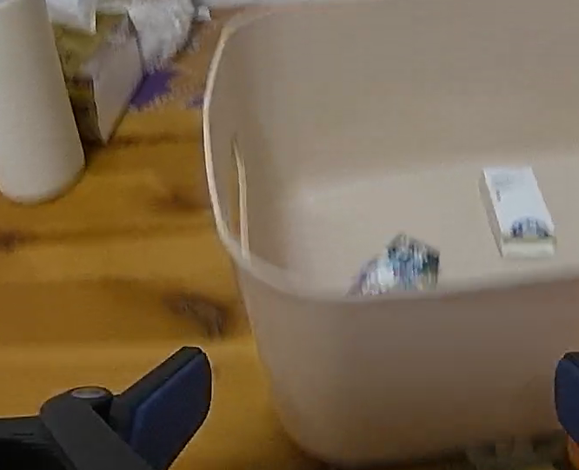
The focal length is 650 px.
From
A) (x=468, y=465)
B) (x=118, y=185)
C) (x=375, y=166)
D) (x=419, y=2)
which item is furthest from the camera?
(x=118, y=185)

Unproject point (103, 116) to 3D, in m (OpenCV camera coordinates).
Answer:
(-0.134, -0.081, 0.442)

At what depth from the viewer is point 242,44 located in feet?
0.988

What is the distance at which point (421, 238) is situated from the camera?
345 millimetres

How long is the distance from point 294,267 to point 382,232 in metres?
0.053

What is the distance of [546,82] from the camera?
0.350 m

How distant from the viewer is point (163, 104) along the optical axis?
1.582 ft

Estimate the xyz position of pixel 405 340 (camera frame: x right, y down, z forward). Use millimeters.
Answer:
(32, 30, 180)

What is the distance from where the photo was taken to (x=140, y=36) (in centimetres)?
49.5

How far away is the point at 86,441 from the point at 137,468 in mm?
12

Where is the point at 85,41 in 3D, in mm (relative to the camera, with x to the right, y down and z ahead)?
(-148, -134, 432)

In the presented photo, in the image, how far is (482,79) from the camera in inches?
13.70

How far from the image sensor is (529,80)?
0.349 meters

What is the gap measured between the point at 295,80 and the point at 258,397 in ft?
0.536

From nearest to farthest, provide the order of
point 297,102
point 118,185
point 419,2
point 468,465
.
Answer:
point 468,465, point 419,2, point 297,102, point 118,185

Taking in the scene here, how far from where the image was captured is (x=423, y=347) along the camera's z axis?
0.183 meters

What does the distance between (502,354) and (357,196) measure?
19.7cm

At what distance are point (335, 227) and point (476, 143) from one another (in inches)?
3.97

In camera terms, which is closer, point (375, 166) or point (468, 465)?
point (468, 465)

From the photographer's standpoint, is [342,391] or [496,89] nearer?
[342,391]

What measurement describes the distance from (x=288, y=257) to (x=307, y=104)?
83 mm

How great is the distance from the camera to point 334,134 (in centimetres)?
36.1
